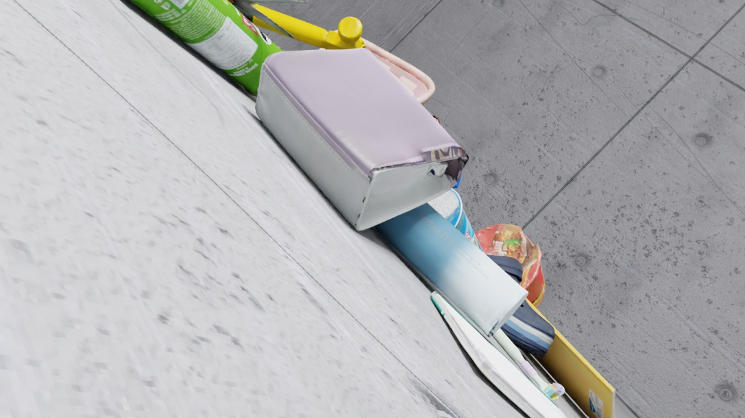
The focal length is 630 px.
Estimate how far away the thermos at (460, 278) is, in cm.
69.1
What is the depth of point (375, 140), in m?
0.615
